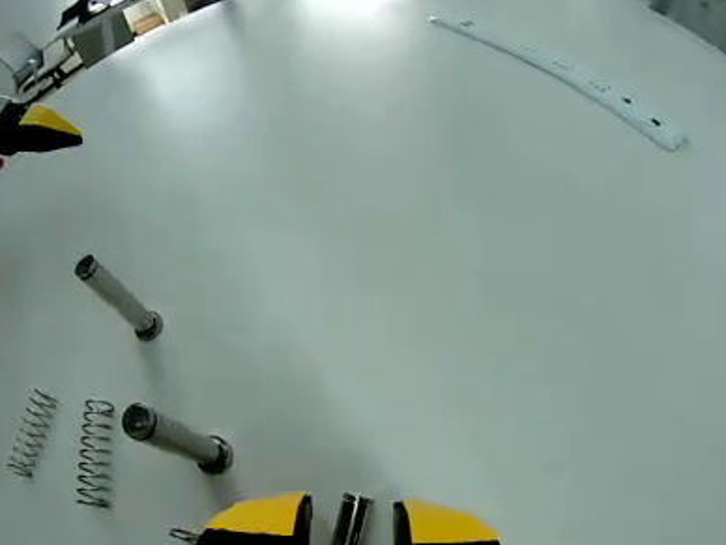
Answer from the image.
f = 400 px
pixel (489,47) distance from viewpoint: 13.5in
pixel (242,373)–pixel (489,47) distance: 14.7in
pixel (365,405) z-depth: 6.2in
pixel (122,60) depth estimate: 18.9in
estimated depth of pixel (582,293): 7.0in
